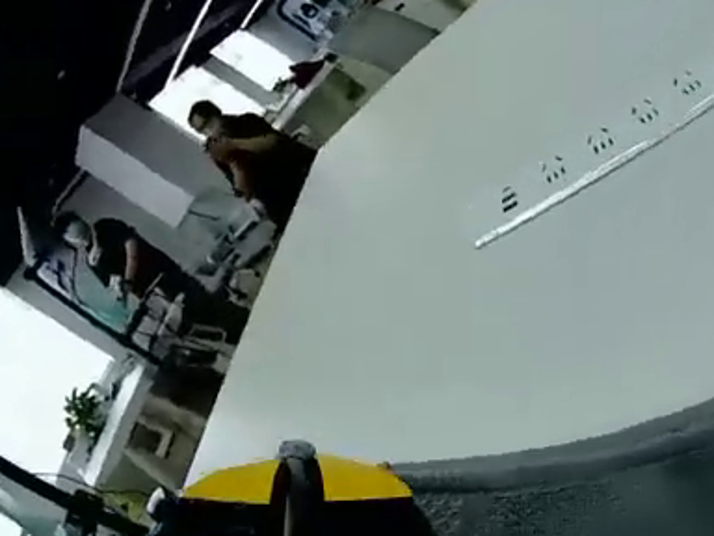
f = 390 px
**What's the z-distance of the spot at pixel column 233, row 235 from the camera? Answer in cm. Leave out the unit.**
302.8

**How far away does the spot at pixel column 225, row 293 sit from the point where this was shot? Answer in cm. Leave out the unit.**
311.7

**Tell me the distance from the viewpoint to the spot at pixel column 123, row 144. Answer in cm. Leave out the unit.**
351.1

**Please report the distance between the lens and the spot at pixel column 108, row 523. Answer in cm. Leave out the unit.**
51.8

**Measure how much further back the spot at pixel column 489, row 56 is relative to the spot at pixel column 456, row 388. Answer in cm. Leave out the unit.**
21.5

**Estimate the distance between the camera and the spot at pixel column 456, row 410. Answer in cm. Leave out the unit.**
21.0

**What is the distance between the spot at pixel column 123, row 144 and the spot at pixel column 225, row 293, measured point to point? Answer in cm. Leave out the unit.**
211.3

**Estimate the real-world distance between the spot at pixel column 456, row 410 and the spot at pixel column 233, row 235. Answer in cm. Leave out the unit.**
302.4

